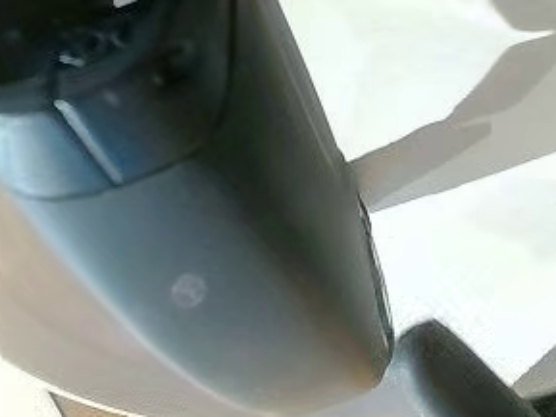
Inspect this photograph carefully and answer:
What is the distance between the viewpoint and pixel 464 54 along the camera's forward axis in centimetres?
10.3

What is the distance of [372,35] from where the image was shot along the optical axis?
3.98 inches

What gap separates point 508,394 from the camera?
130mm

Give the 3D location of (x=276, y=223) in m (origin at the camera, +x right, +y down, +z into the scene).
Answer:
(0.000, 0.002, 0.068)

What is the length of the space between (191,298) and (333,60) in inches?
2.20

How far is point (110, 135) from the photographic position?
57 millimetres

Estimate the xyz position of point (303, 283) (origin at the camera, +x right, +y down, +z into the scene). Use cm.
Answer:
(0.3, 1.0, 7.5)

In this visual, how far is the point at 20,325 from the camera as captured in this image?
149 millimetres

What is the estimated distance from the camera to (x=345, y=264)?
0.080m

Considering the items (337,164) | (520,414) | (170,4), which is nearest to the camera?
(170,4)

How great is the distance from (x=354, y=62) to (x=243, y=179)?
2.13 inches

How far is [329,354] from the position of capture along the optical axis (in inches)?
3.30

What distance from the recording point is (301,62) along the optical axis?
67 mm

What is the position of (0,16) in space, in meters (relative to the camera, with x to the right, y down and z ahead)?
(-0.024, -0.017, 0.056)

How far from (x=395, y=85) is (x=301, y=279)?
56 mm

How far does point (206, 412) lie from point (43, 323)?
62 millimetres

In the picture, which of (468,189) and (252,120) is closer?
(252,120)

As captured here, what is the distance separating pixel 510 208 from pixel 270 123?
10.5cm

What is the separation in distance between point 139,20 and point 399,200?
10.3 cm

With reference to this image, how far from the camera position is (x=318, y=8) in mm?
95

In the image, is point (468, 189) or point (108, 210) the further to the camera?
point (468, 189)

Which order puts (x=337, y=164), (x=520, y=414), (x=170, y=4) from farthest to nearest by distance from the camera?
1. (x=520, y=414)
2. (x=337, y=164)
3. (x=170, y=4)

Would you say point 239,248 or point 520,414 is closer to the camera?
point 239,248
